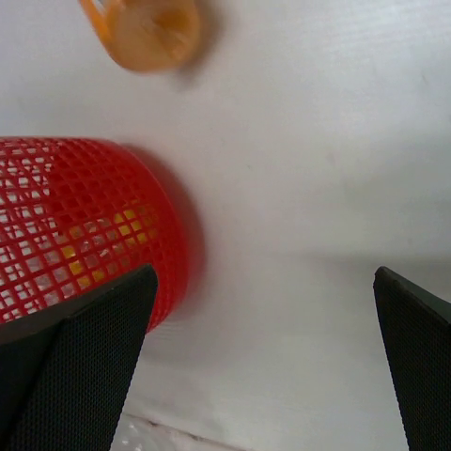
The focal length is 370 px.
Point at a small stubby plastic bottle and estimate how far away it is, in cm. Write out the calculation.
Location: (149, 35)
Opposite edges: (98, 36), (199, 36)
Size in the image = 199 - 98 = 101 px
True size ≈ 6.6 cm
Depth = focal length * true size / size in the image = 370 * 6.6 / 101 = 24.2 cm
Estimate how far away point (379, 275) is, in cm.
14.3
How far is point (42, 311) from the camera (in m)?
0.094
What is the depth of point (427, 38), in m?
0.208
